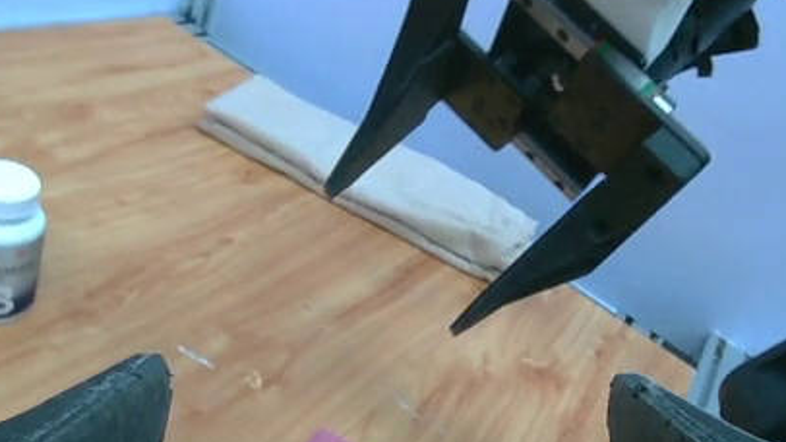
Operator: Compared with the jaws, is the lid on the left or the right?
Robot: left
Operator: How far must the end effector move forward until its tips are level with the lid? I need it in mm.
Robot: 213 mm
